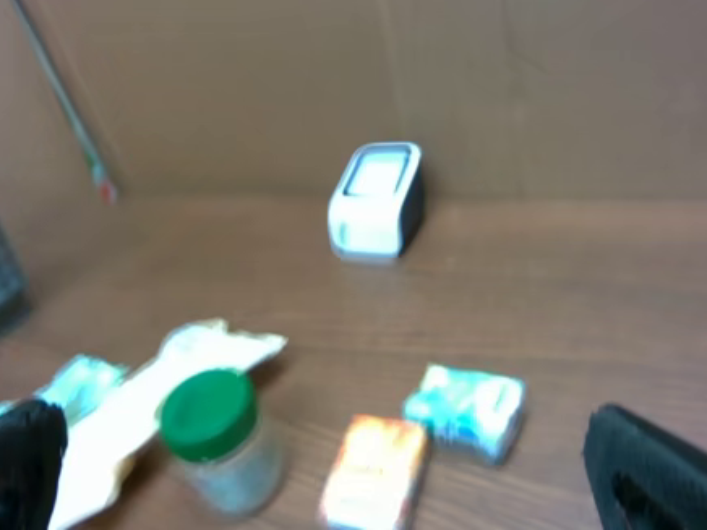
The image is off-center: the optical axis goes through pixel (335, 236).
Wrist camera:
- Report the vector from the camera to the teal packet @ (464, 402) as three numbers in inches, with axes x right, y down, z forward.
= (3.4, 4.5, 14.1)
